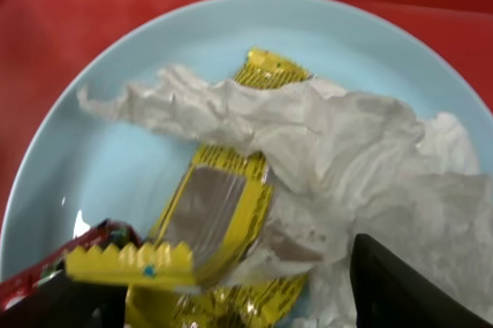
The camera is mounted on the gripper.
lateral correction for the light blue plate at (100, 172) - left by 5.4 cm
distance camera to the light blue plate - 14.2 cm
